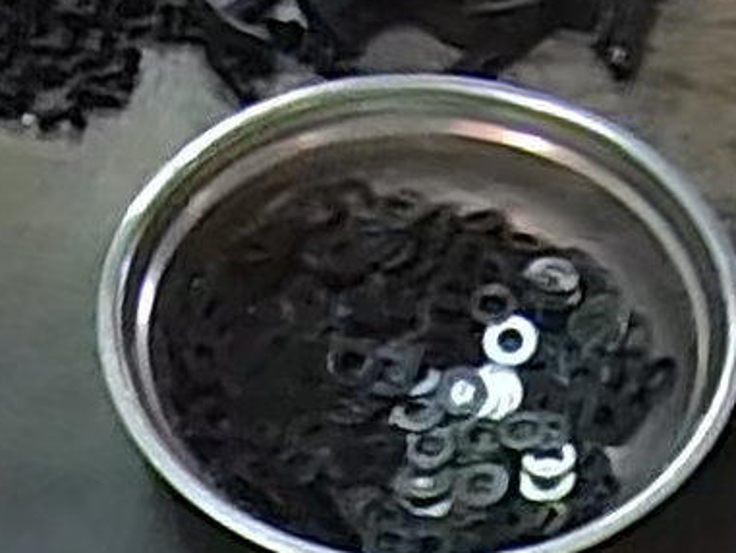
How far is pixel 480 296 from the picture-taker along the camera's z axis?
1.927ft

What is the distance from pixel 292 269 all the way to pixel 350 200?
1.73 inches

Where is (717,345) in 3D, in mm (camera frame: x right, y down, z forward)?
(120, 24, 515)

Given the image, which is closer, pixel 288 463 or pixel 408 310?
pixel 288 463

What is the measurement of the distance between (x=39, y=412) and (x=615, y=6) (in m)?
0.336

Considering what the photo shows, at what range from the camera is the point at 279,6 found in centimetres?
71.7

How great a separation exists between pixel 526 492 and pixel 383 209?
139 mm

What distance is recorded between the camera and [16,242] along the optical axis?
2.074 ft

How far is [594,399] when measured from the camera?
55.6 centimetres

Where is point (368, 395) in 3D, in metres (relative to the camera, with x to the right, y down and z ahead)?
(0.000, 0.045, 0.565)

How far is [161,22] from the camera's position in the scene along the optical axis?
2.316ft

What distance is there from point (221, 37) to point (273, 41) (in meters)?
0.027

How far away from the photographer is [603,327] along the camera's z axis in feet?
1.869

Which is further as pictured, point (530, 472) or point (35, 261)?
point (35, 261)

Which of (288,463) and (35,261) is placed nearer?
(288,463)

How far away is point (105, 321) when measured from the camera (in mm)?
519

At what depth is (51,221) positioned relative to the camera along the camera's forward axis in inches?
25.23

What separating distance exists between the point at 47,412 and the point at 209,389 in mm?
66

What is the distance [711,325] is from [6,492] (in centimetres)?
25.8

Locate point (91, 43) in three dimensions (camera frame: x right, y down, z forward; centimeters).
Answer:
(-12.5, -10.5, 69.3)

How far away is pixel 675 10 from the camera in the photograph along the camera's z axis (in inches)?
29.03
